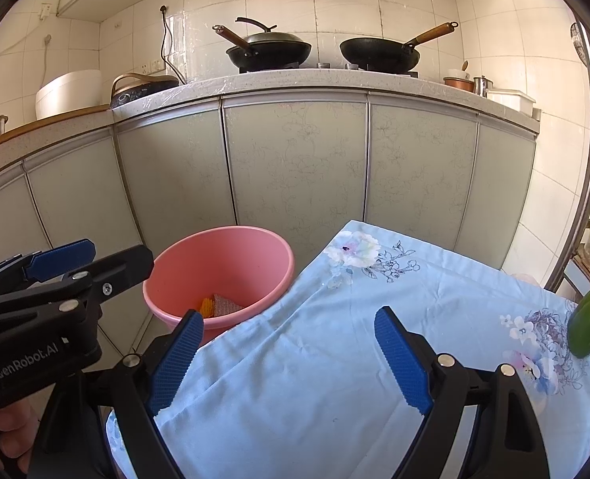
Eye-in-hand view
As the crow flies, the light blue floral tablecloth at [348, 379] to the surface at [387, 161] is 24.2 inches.
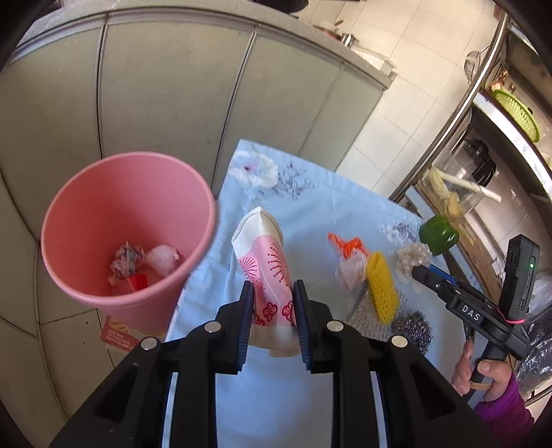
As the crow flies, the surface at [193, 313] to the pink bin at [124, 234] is 10.5 inches.
